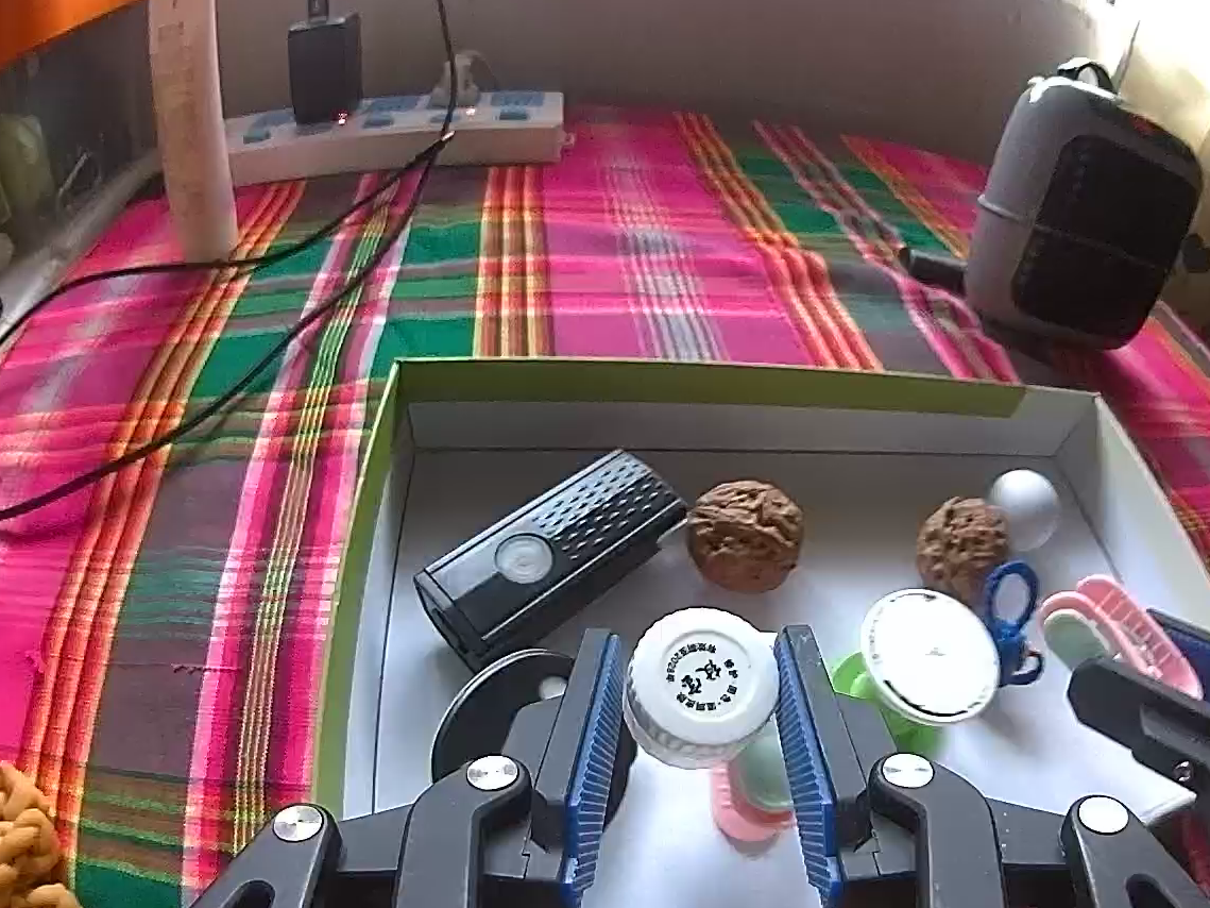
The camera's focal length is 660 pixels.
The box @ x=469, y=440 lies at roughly 7.3 inches from the camera.
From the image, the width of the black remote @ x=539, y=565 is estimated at 1.1 inches.
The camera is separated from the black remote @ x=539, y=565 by 5.6 inches.
